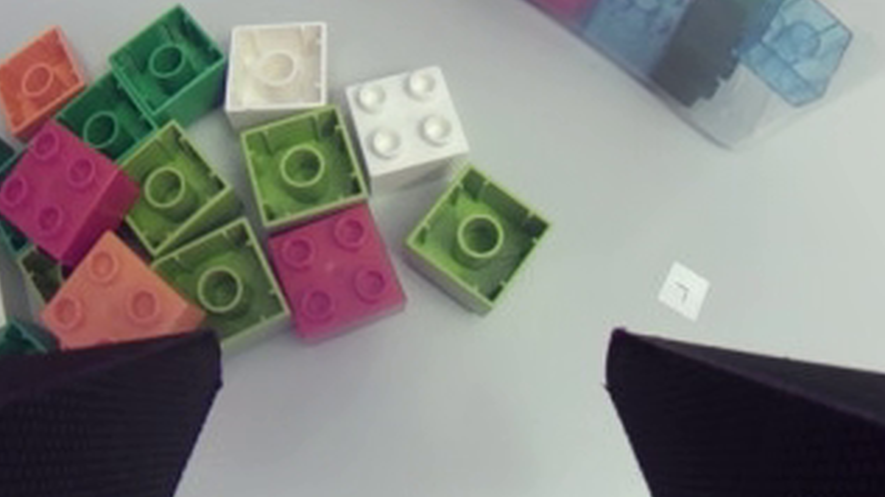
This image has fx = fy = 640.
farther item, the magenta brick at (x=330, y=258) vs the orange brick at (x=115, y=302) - the magenta brick
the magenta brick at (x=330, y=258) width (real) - 3.1 cm
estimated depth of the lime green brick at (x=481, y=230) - 18.9 cm
